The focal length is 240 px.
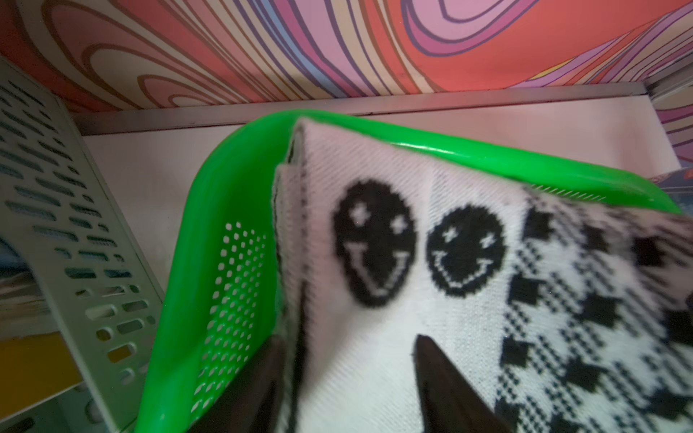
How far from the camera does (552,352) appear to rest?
0.162m

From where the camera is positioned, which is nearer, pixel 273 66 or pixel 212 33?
pixel 212 33

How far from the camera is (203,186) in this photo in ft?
0.426

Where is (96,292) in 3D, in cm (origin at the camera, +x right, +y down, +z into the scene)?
(-14.4, 4.3, 13.9)

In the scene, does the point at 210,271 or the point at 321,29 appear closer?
the point at 210,271

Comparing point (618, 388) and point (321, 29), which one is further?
point (321, 29)

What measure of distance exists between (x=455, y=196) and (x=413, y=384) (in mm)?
100

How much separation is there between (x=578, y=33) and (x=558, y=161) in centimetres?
23.3

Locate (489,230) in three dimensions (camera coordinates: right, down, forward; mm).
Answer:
(94, 10, 159)

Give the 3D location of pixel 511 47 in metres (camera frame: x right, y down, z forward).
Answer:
(0.190, -0.179, 0.279)

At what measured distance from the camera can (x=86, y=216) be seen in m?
0.165

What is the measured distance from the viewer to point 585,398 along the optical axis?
0.497 feet

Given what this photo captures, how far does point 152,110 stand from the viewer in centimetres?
24.6

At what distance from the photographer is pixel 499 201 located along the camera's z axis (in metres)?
0.160

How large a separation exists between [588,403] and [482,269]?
9.8 centimetres

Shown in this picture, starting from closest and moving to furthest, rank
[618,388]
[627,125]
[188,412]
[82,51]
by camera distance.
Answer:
[188,412], [618,388], [82,51], [627,125]

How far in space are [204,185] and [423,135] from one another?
132 mm

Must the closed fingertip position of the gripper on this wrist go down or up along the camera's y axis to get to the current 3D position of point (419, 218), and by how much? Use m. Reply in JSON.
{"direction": "up", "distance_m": 0.048}

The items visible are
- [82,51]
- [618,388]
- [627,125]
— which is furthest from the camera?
[627,125]

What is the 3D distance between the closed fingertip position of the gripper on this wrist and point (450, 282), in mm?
65

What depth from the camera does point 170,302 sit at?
11.3 centimetres

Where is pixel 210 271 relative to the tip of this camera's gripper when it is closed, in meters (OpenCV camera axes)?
(-0.071, -0.022, 0.031)

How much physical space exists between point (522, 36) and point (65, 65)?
430 mm

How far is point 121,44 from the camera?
0.613 feet

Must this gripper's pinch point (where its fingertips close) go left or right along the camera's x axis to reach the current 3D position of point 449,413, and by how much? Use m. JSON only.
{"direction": "right", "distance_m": 0.027}

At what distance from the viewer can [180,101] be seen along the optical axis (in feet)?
0.806

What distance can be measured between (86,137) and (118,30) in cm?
9.5
